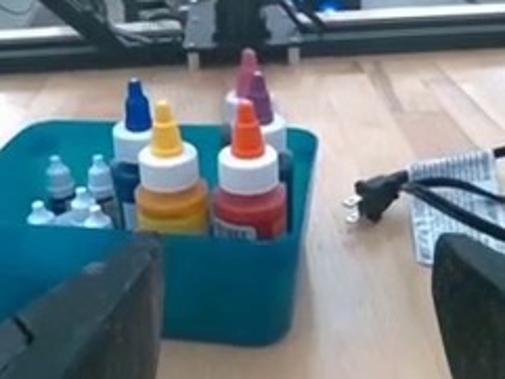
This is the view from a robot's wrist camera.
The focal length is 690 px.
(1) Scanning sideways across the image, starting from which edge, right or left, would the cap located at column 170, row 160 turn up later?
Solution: Right.
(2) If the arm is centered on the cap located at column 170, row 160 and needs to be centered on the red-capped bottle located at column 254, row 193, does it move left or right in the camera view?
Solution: Right.
